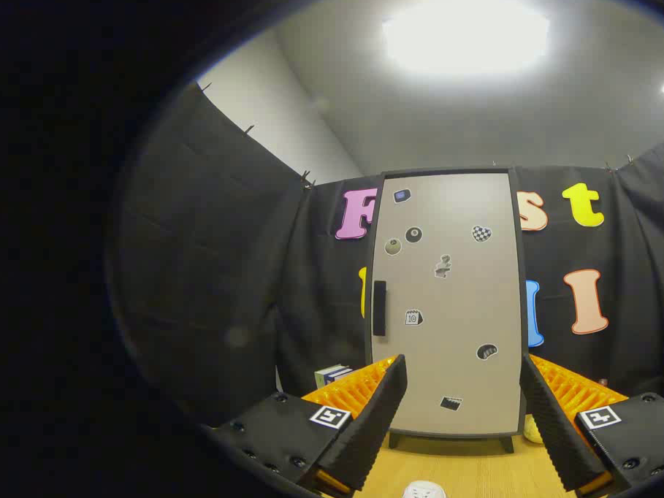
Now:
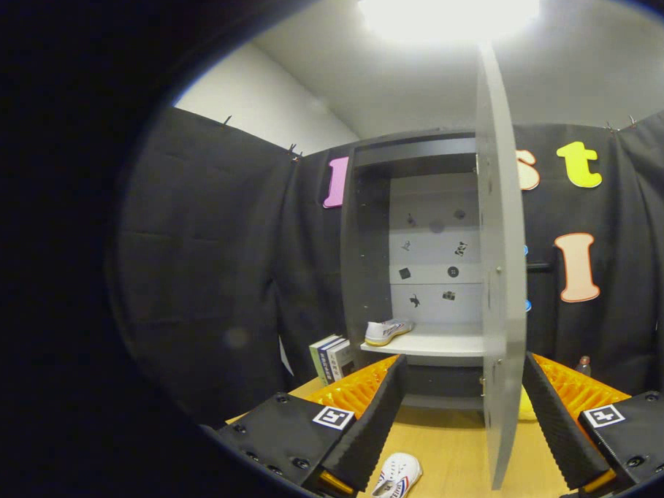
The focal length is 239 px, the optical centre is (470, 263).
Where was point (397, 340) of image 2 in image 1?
hidden
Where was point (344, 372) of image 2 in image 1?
hidden
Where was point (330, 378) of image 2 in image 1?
hidden
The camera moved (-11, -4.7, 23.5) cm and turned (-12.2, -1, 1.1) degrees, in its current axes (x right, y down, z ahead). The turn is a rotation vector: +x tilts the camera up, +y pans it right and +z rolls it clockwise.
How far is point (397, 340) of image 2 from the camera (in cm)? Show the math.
Match in image 1: hidden, so can't triangulate
Depth by eye ≈ 59.1 cm
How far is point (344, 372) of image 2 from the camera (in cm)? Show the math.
Match in image 1: hidden, so can't triangulate
Depth by eye ≈ 62.7 cm
